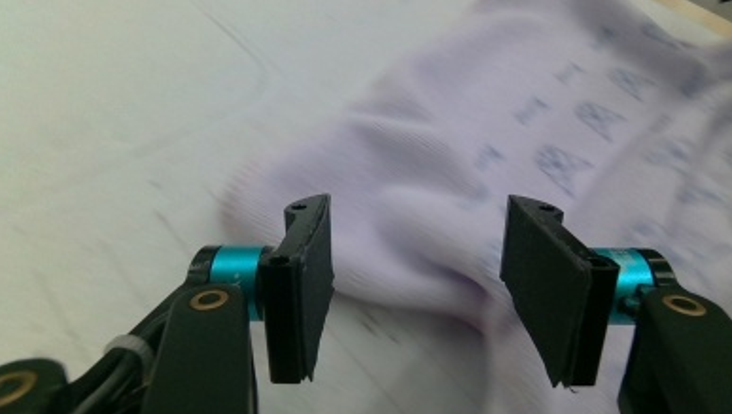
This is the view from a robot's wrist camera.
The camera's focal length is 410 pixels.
Along the viewing direction, how far away is the surface at <619, 343>?
(1) 5.5 inches
(2) 0.9 inches
(3) 1.6 inches
(4) 3.0 inches
1
Find the distance between the surface at <619, 343> and the surface at <207, 144>.
(1) 10.0 inches
(2) 6.9 inches
2
Of the surface at <485, 10> and the surface at <456, 69>, is the latter farther from the camera?
(1) Yes
(2) No
2
Give me the depth of the surface at <252, 78>.
(1) 2.6 inches
(2) 8.0 inches
(3) 4.6 inches
2
